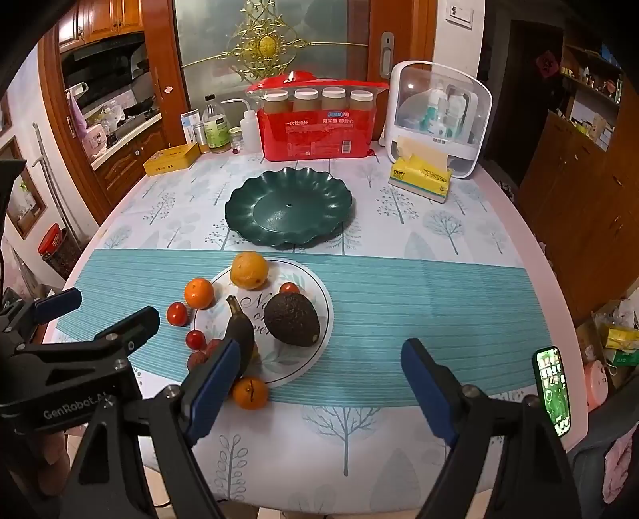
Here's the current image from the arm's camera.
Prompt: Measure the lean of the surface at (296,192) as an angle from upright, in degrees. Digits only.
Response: 87

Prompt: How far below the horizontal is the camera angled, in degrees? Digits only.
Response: 50

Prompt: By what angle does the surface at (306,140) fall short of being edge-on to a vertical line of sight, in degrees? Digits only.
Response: 8

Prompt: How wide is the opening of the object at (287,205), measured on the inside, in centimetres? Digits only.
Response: 22

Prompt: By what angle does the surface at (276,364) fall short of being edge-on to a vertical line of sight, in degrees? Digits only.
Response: 90

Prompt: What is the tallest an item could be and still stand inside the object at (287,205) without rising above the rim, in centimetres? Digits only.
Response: 2

